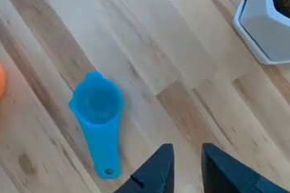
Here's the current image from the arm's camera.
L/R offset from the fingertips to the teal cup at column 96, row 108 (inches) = left by 3.9
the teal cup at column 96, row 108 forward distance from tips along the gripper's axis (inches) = 8.7
